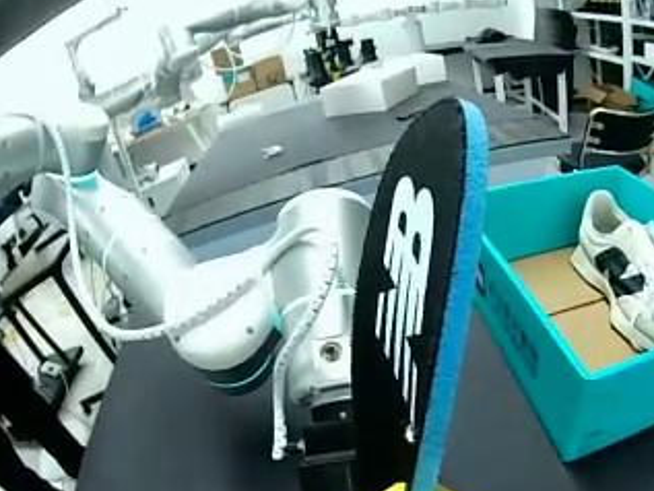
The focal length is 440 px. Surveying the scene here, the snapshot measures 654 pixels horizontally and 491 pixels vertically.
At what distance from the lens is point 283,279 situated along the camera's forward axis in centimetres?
37.7

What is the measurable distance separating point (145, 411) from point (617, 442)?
2.170ft

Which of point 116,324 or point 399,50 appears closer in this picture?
point 116,324

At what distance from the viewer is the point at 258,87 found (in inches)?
164.65

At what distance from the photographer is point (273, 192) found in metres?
1.258

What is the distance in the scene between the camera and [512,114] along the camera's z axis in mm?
1412

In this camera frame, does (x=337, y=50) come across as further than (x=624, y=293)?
Yes

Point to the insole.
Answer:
(413,283)

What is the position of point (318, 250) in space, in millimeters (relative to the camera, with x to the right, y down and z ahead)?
(-7, 4, 367)

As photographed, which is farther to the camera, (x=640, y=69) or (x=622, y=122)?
(x=640, y=69)

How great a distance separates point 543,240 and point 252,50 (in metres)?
4.068

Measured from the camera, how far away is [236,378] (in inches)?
15.85

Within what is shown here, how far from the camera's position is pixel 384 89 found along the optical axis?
1776 mm

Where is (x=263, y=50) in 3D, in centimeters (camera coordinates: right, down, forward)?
(-71.1, -195.6, 402.6)

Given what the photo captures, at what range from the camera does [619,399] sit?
0.296m

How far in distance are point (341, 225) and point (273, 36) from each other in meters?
4.199

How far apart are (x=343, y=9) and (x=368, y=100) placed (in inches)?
102.69

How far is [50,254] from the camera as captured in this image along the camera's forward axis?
1.655m
